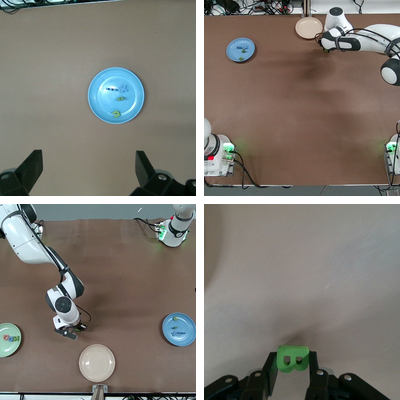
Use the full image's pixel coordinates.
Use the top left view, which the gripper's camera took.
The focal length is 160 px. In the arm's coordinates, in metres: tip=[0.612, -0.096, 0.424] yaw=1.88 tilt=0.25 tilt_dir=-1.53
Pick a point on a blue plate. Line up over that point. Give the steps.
Blue plate: at (116, 95)
Where the gripper would land: (124, 114)
Offset right in the picture ≈ -0.026 m
Offset up in the picture ≈ 0.066 m
Picture right, in the arm's axes = (cos(yaw), sin(yaw)) = (cos(1.88), sin(1.88)) = (-0.304, 0.953)
Picture up, in the arm's axes = (-sin(yaw), cos(yaw)) = (-0.953, -0.304)
Move = offset right × picture right + offset up × picture up = -0.026 × (-0.304, 0.953) + 0.066 × (-0.953, -0.304) = (-0.055, -0.045) m
Target = tip + move = (0.612, -0.096) + (-0.055, -0.045) = (0.557, -0.141) m
Distance to move = √((-0.055)² + (-0.045)²) = 0.071 m
Already lined up (within 0.02 m)? 0.071 ≥ 0.02, so no
